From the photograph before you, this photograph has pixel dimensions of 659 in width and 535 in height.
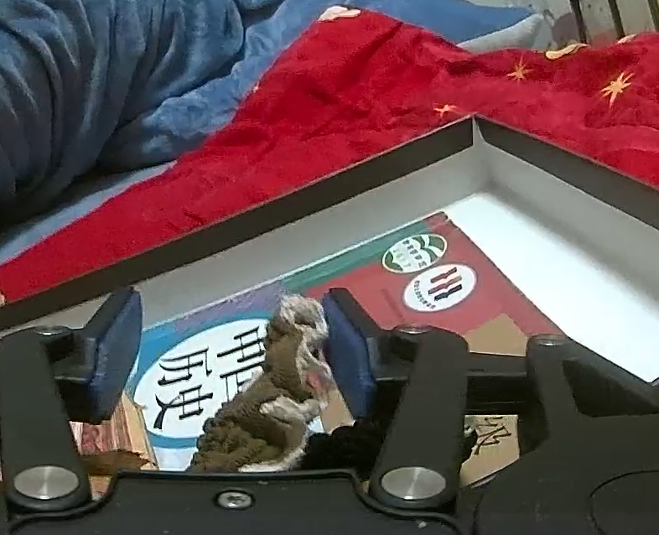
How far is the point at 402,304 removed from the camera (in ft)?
0.866

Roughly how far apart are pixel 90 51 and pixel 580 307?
0.633m

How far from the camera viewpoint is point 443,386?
8.4 cm

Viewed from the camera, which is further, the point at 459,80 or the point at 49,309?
the point at 459,80

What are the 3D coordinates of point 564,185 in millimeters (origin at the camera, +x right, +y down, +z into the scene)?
(103, -32, 259)

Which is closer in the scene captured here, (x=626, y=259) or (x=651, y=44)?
(x=626, y=259)

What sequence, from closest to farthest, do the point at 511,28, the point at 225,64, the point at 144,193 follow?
the point at 144,193 → the point at 511,28 → the point at 225,64

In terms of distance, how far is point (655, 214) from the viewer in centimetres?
19.8

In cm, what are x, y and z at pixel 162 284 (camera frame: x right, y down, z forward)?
(-8.7, 1.0, 32.1)

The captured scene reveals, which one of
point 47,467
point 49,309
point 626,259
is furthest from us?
point 49,309

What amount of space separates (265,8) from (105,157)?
315 mm

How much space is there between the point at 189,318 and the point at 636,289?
20.9cm

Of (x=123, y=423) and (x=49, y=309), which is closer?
(x=123, y=423)

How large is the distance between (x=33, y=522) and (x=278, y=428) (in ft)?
0.282

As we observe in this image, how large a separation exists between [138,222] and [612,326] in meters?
0.409

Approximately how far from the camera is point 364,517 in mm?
58

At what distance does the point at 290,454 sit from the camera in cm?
13.8

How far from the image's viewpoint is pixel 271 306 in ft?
0.976

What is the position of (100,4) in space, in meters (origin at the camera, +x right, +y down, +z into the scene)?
(-0.269, -0.307, 0.657)

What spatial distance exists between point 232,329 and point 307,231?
67 millimetres

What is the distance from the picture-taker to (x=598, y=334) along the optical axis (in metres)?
0.202

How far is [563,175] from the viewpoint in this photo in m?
0.257

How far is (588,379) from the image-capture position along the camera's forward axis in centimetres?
8.6
